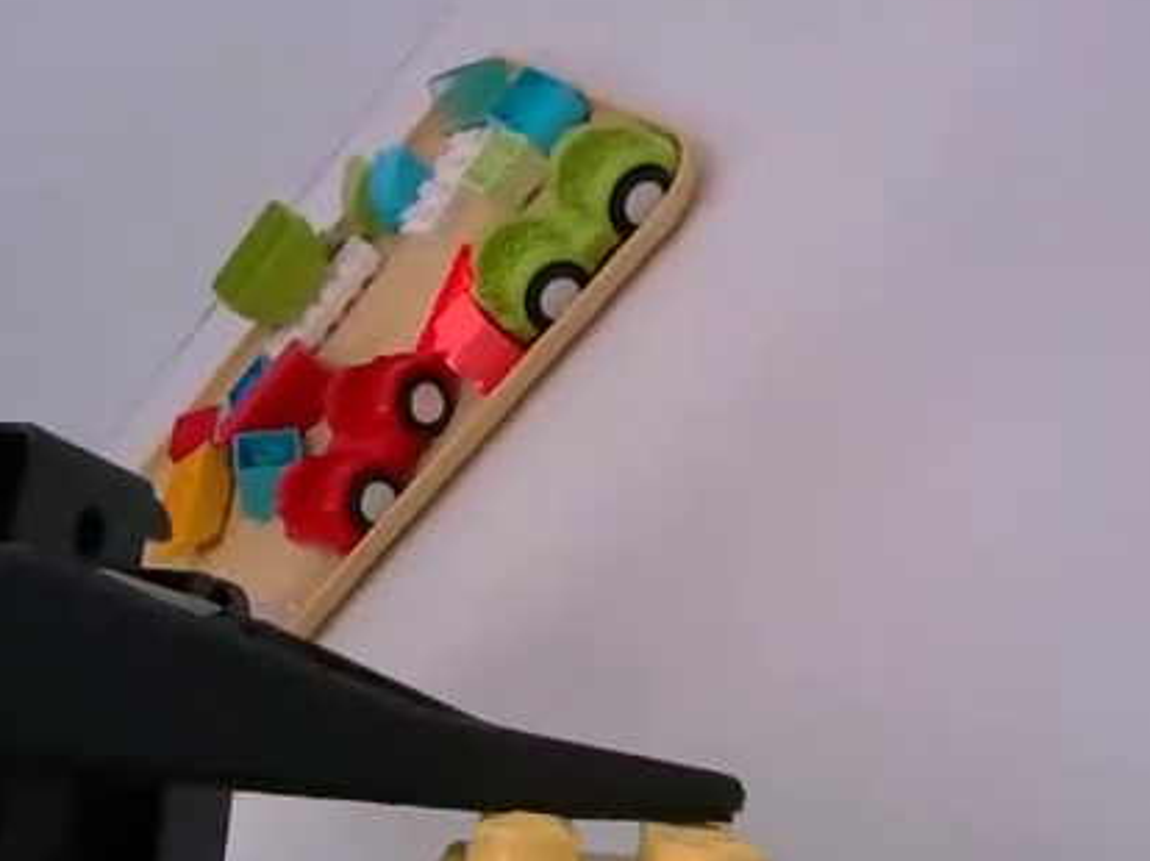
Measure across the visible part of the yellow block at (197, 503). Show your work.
Actual size ≈ 5.6 cm
Opposite edges: (193, 550), (202, 448)
Size in pixels = √((202 - 193)² + (550 - 448)²) = 102 px
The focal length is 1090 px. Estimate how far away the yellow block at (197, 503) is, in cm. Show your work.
Depth = focal length × actual size / size in pixels = 1090 × 5.6 / 102 = 59.8 cm
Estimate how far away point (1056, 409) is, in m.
0.272
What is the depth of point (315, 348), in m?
0.607
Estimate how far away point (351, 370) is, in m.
0.488
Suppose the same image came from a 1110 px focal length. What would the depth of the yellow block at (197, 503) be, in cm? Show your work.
Depth = focal length × actual size / size in pixels = 1110 × 5.6 / 102 = 60.9 cm
